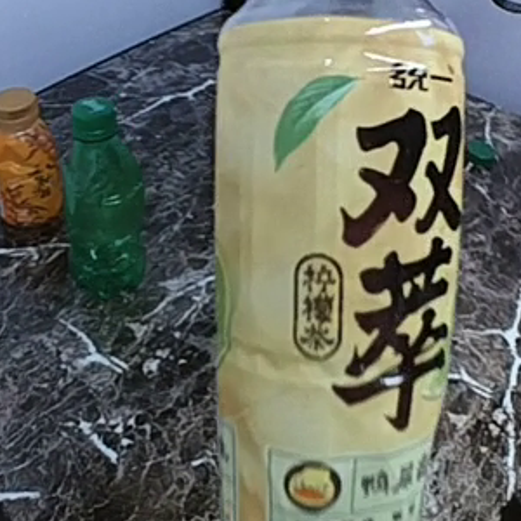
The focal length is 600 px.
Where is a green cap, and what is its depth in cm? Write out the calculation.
Location: (92, 115)
Opposite edges: (73, 119), (117, 119)
Apparent size = 117 - 73 = 44 px
Real size ≈ 2.8 cm
Distance = focal length · real size / apparent size = 600 · 2.8 / 44 = 38.2 cm
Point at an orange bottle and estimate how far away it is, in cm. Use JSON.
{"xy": [23, 157], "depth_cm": 46.5}
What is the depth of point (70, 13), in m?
0.720
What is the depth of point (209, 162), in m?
0.611
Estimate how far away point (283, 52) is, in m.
0.127
